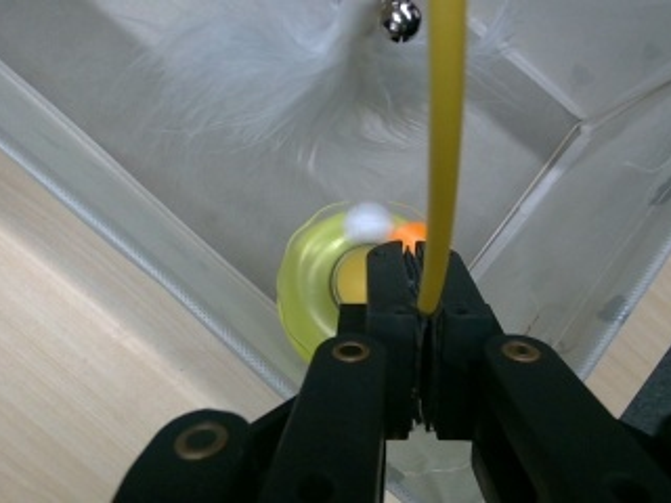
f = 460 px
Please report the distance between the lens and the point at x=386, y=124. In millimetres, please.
~354 millimetres.
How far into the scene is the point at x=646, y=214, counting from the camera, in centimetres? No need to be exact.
~18 centimetres.
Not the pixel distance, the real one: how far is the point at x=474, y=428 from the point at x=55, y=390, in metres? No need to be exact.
~0.36 metres.
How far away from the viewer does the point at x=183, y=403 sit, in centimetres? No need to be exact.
~34 centimetres.
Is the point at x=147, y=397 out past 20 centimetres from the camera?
Yes.
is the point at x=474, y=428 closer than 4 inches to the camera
Yes.
